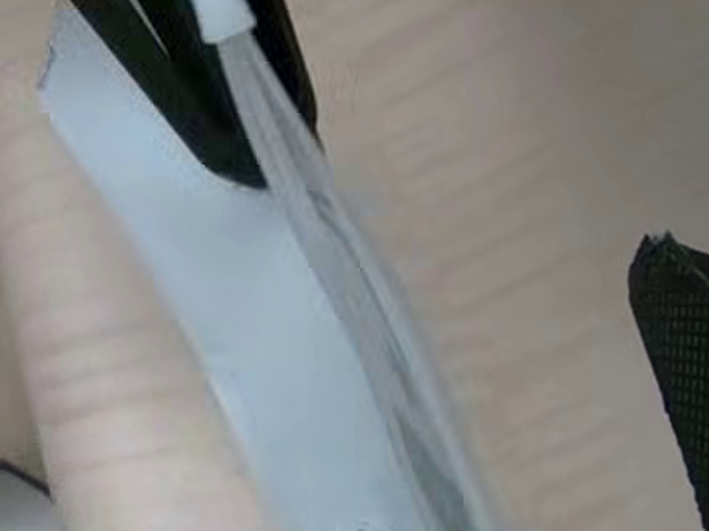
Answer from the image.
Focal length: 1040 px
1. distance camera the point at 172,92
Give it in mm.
184
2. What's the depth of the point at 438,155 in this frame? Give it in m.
0.332
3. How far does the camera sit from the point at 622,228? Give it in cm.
32.2
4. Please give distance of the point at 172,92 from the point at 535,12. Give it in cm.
19.6
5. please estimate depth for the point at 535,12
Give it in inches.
13.8
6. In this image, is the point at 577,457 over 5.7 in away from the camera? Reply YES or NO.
YES
